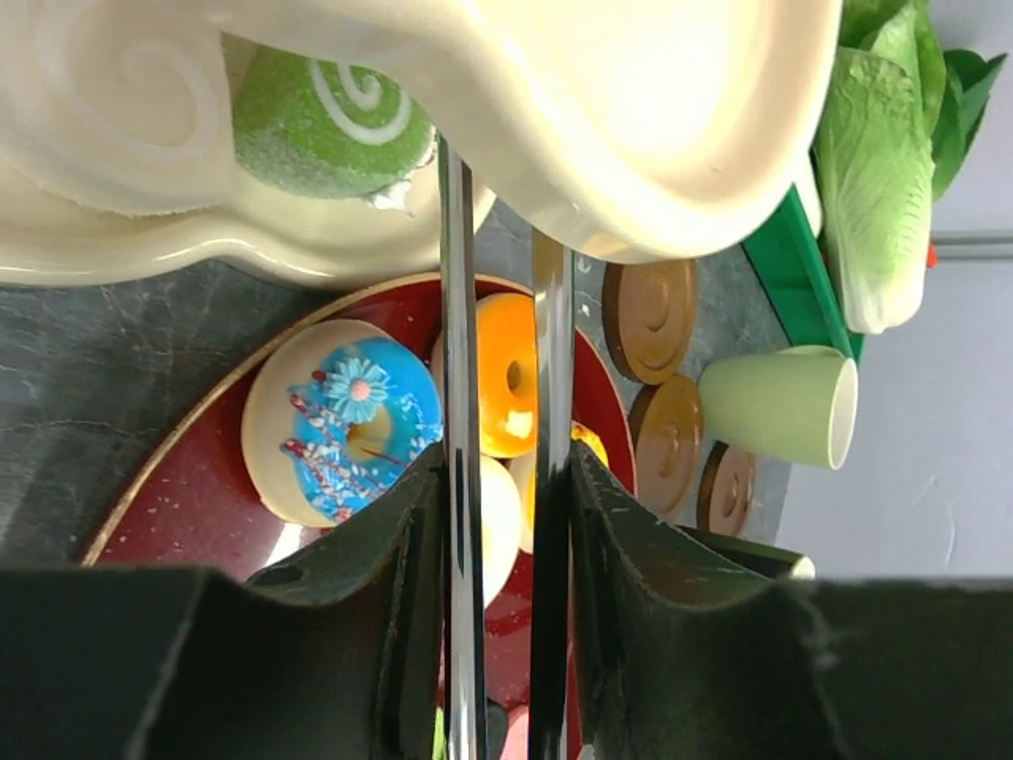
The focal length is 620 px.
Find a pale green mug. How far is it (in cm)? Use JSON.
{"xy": [785, 404], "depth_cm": 43.3}
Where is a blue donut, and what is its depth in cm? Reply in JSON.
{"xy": [371, 383], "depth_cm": 19.1}
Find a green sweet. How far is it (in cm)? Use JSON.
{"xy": [318, 138], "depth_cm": 17.1}
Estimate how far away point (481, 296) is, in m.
0.25
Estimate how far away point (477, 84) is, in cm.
7.4
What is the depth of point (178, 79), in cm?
14.0
